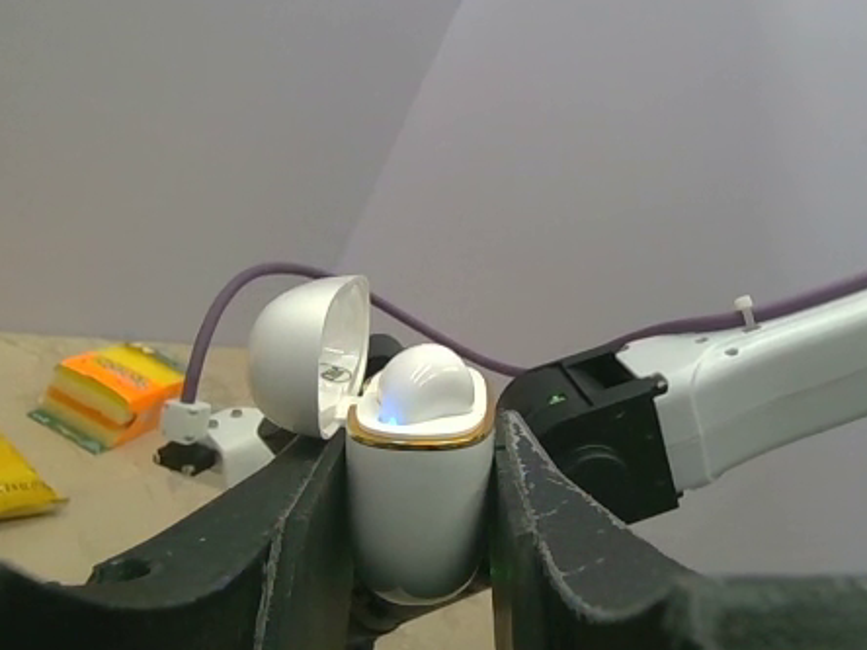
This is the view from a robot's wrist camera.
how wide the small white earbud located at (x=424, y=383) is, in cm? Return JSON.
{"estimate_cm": 1.4}
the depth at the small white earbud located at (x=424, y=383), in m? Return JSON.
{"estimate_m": 0.114}
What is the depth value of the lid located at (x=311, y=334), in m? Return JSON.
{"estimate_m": 0.110}
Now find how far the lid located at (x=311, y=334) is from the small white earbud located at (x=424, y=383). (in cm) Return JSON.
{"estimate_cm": 1.8}
